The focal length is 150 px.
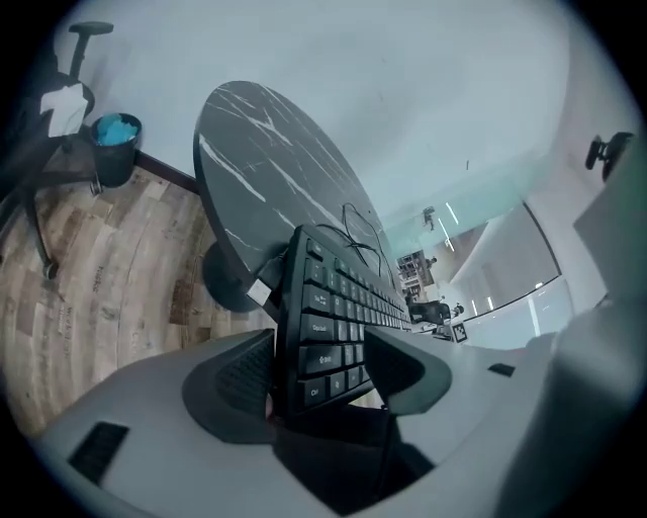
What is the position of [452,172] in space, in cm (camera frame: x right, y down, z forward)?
(88.1, -56.7, 76.9)

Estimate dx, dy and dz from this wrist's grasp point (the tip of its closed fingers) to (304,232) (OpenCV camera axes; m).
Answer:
(-0.021, -0.071, 0.001)

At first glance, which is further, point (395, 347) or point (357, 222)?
point (357, 222)

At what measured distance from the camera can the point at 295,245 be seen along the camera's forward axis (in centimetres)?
10.5

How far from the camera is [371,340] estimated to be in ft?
0.26

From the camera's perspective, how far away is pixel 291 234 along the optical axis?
0.15 m

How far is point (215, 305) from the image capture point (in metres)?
0.64

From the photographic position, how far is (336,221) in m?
0.26

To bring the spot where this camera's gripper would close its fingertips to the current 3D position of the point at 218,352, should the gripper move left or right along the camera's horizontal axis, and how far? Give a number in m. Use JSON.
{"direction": "left", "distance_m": 0.052}

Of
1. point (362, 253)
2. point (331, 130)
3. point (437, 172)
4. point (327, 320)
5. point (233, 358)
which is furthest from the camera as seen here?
point (437, 172)

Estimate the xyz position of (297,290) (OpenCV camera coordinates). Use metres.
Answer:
(-0.015, 0.022, 0.094)

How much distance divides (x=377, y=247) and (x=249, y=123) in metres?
0.44

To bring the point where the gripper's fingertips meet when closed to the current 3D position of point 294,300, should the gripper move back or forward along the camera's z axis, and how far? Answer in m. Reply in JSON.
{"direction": "back", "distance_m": 0.020}

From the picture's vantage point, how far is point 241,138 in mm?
132

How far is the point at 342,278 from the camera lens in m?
0.12

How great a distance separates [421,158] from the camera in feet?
2.28

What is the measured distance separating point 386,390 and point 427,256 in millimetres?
4934

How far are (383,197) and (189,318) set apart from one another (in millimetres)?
1272

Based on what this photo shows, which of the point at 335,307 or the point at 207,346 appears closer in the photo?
the point at 207,346

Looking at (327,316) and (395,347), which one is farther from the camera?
(327,316)

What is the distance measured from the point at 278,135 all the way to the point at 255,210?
18.2 centimetres

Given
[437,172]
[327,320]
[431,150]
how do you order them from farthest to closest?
[437,172] → [431,150] → [327,320]

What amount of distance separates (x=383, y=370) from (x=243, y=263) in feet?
0.35

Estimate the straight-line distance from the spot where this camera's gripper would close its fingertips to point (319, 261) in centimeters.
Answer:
5.0

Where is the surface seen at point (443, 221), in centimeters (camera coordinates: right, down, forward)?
(107.1, -31.1, 112.6)

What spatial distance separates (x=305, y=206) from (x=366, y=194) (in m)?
0.65

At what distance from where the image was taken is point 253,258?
0.10 metres
